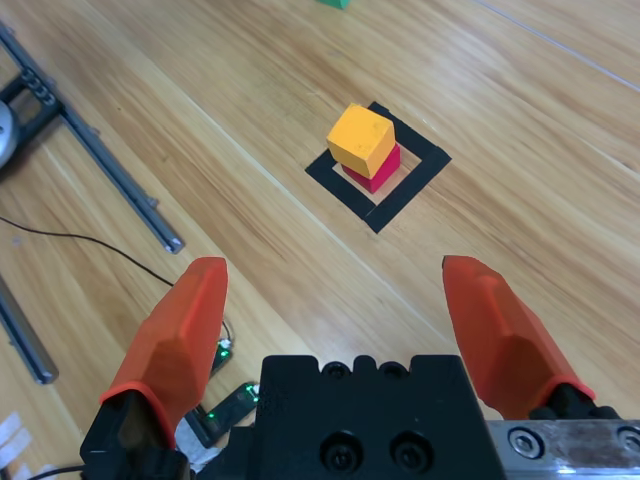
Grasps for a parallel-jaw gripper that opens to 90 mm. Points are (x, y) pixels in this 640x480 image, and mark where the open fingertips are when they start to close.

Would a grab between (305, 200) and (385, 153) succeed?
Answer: No

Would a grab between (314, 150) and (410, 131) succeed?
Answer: Yes

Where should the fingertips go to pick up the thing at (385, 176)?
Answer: [[323, 172], [405, 129]]

